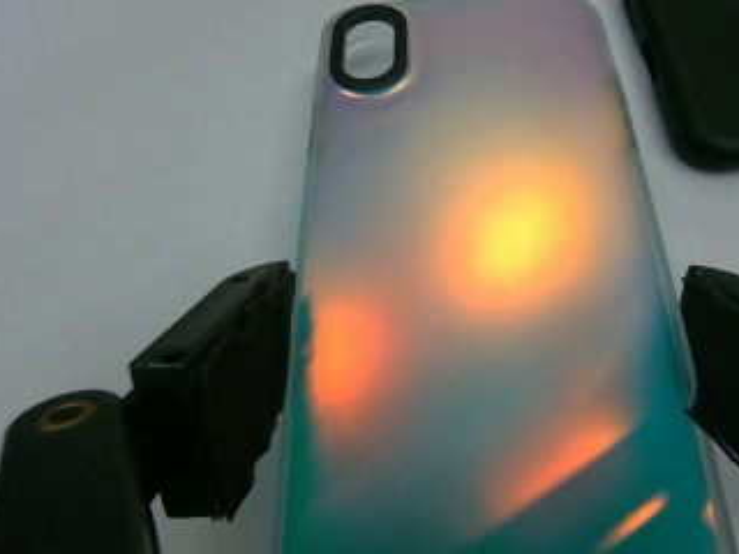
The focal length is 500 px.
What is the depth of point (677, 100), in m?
0.14
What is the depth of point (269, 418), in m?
0.08
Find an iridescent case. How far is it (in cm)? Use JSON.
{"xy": [495, 437], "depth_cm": 7.7}
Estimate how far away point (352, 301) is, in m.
0.09
